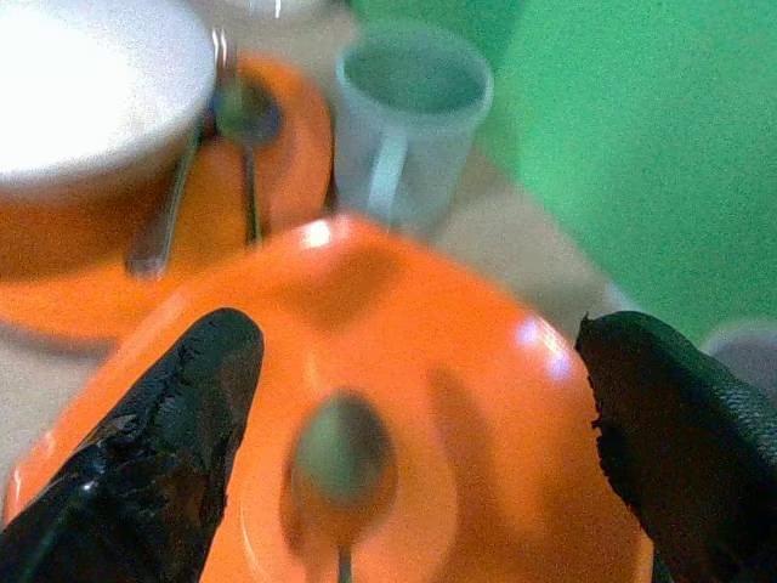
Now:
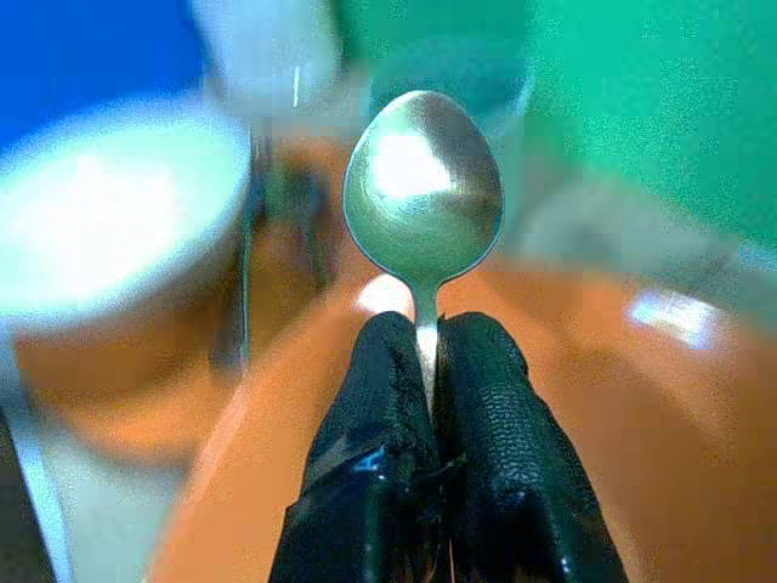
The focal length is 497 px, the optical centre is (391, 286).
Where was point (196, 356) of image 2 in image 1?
[108, 255]
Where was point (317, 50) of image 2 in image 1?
out of view
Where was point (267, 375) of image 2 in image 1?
[179, 293]
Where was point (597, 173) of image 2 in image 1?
[525, 191]
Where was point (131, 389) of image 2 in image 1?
[35, 268]
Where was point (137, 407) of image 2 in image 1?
[38, 287]
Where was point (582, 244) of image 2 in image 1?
[491, 250]
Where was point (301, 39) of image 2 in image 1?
out of view
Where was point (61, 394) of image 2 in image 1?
out of view
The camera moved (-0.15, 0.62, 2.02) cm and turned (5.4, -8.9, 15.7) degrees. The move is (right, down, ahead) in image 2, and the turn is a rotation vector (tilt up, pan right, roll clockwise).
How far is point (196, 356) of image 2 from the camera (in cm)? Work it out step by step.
Match in image 1: (108, 255)
Lens distortion: small
Without the rotation = (108, 255) rotated by (-5.4, 8.9, -15.7) degrees = (209, 365)
Disparity in x = 209 - 196 = 13 px
Pixels from centre = 209 - 391 = -182 px
Depth = (focal length * move right - pixels from centre * move ahead) / disparity = (497 * (-0.15) - (-182) * 2.02) / 13 = (-74.55 - (-367.64)) / 13 = 293.09 / 13 = 22.5 cm
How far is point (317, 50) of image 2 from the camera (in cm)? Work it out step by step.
Match in image 1: out of view, so can't triangulate
Depth by eye ≈ 40.2 cm
